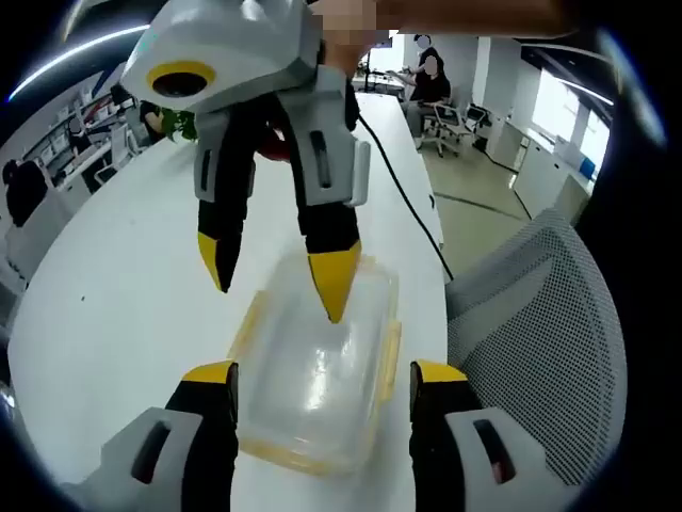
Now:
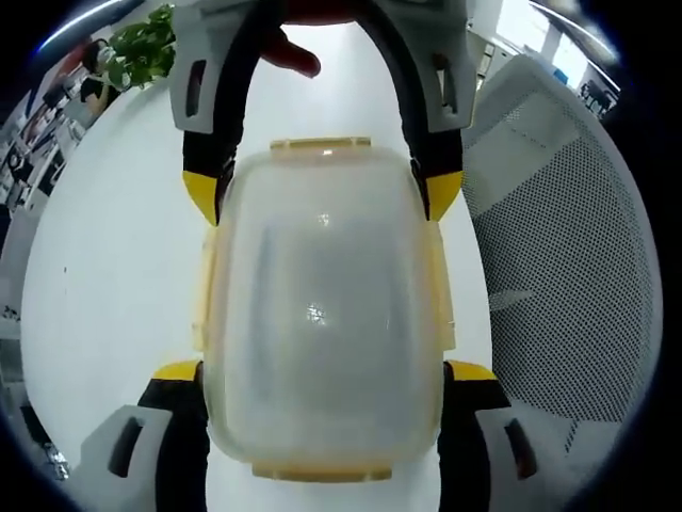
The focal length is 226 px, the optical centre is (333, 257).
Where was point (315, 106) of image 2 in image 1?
hidden
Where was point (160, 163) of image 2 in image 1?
[186, 252]
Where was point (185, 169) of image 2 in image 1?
moved
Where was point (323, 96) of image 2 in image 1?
hidden
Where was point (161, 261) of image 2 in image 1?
[171, 356]
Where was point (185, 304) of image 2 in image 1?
hidden
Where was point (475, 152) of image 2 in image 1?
[479, 315]
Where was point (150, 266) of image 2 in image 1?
[162, 354]
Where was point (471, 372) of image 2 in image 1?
on the gripper
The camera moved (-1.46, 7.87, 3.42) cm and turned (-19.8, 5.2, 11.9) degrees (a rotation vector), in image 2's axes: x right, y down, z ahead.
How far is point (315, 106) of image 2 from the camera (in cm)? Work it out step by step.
Match in image 1: hidden, so can't triangulate
Estimated depth ≈ 25.4 cm
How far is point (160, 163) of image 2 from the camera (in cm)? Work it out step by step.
Match in image 1: (186, 252)
Lens distortion: too large to triangulate
Estimated depth ≈ 22.9 cm
